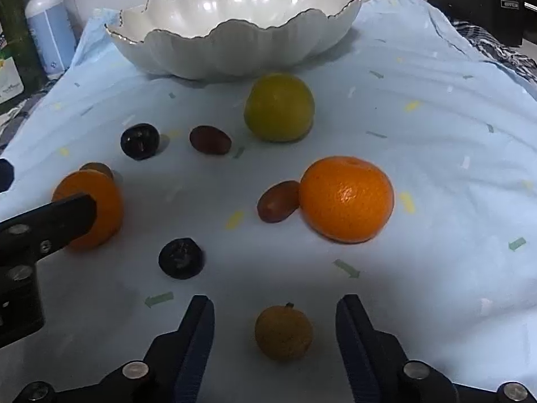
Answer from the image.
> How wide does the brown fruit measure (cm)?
2.3
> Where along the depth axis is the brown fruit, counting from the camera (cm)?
12.5
